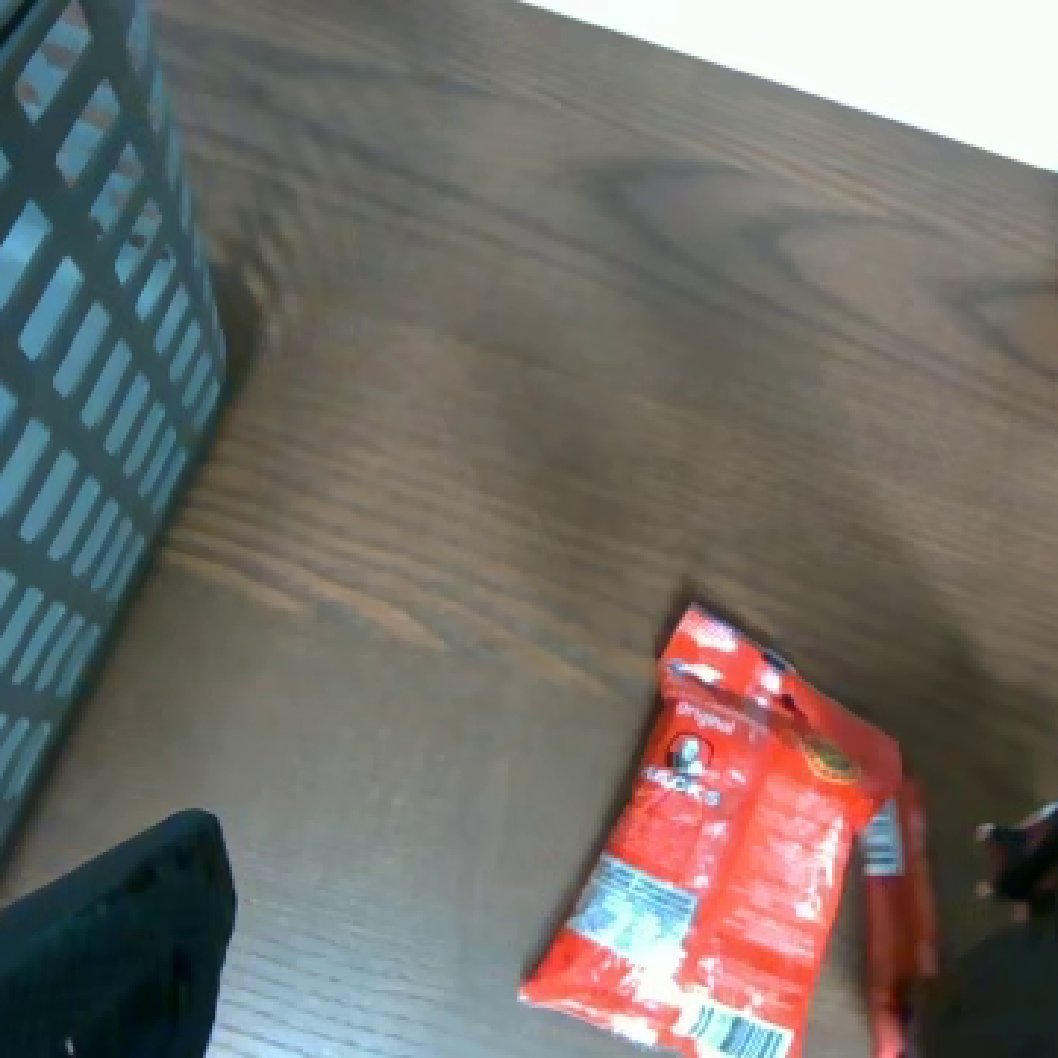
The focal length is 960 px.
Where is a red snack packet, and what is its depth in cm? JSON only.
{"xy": [903, 930], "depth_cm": 39.3}
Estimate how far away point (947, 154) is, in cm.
53.8
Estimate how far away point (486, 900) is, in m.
0.385
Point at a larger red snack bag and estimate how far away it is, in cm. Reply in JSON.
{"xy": [680, 965], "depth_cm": 35.9}
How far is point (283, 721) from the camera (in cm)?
39.3
